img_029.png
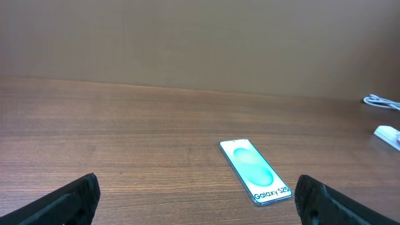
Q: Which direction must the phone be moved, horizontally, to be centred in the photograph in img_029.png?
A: left
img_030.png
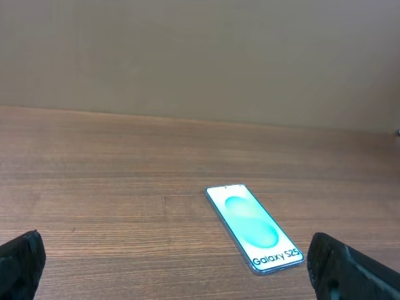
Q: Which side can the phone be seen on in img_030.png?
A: right
